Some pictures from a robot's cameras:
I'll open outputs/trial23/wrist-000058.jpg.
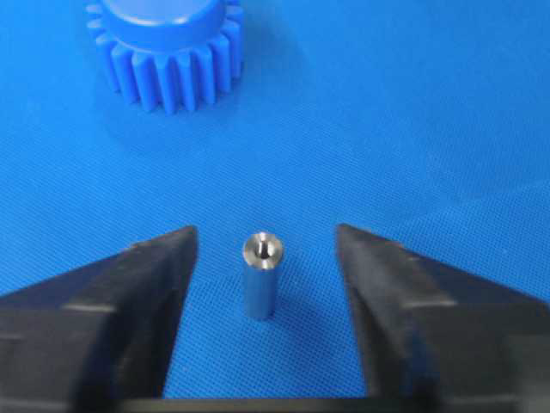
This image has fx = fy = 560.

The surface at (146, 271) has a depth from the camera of 11 cm.
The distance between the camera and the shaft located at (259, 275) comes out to 16 cm.
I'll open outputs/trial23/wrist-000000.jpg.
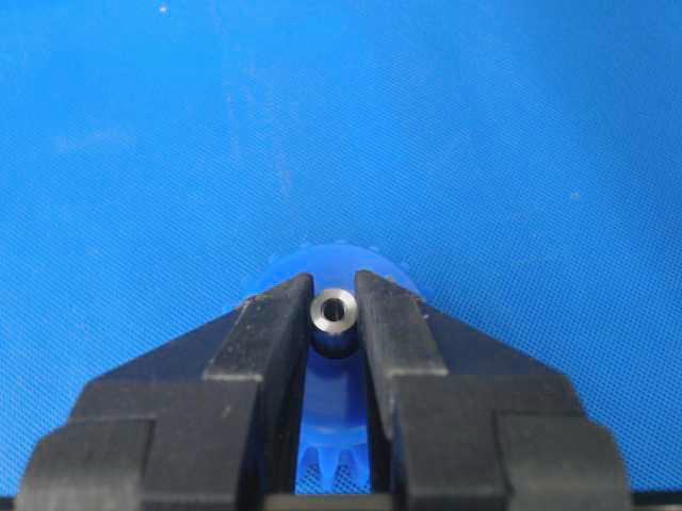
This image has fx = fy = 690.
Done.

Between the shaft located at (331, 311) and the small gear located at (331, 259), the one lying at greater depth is the small gear.
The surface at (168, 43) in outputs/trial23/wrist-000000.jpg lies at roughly 26 cm from the camera.
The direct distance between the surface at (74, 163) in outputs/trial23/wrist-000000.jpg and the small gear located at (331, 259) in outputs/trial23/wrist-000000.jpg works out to 11 cm.
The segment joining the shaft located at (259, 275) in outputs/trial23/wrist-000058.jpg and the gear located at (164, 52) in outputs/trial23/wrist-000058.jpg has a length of 11 cm.
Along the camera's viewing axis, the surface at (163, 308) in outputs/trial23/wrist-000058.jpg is 13 cm out.
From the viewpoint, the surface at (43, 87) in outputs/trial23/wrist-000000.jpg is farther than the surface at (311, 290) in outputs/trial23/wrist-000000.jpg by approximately 10 cm.
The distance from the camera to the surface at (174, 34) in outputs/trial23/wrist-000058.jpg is 21 cm.
